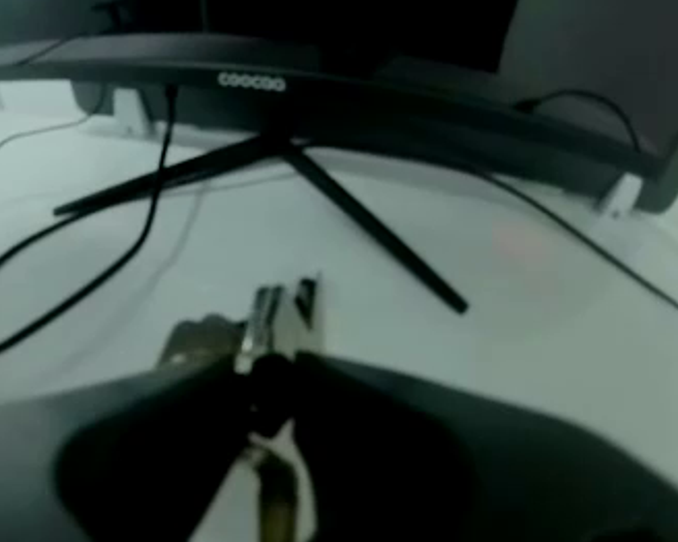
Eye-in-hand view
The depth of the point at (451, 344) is 20.1 cm.
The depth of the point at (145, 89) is 25.4 cm.
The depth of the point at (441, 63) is 14.9 cm.
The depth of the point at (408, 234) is 25.5 cm.
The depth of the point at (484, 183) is 33.0 cm.
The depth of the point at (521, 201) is 32.1 cm.
